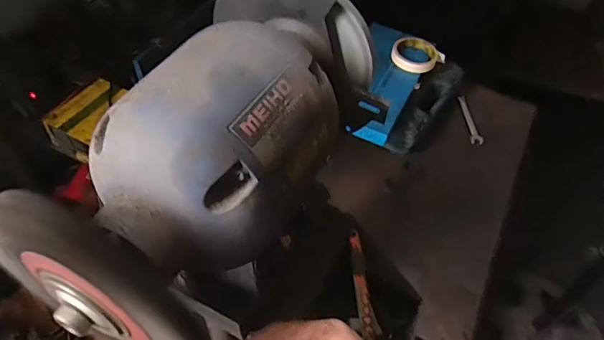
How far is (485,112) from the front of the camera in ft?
3.317

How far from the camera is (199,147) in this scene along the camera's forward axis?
0.263 m

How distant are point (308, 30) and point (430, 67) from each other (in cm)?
62.7

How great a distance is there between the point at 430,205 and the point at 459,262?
0.110 metres

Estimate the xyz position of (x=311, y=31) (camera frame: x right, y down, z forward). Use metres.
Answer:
(0.008, -0.117, 0.391)

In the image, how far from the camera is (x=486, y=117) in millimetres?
999

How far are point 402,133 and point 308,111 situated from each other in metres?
0.587

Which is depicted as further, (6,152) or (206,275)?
(6,152)

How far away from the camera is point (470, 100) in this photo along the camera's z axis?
3.422ft

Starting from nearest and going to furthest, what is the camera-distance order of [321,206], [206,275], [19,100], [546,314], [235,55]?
1. [235,55]
2. [206,275]
3. [321,206]
4. [19,100]
5. [546,314]

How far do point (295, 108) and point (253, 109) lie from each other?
0.110 ft

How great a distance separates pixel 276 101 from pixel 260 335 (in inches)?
6.25

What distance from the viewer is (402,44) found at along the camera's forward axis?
965 millimetres

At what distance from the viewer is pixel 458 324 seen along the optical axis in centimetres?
69.7

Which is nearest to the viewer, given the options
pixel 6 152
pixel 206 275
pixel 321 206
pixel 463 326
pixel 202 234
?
pixel 202 234

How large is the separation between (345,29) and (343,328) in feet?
0.782

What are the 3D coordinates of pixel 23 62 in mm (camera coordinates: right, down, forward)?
(-558, -215, 926)

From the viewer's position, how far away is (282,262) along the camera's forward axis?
16.26 inches

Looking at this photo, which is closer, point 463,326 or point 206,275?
point 206,275

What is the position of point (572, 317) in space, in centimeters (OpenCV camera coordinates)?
(89.6, 48.8, 153.0)

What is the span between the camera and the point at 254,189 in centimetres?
27.7

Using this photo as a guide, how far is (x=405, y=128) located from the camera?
34.64 inches
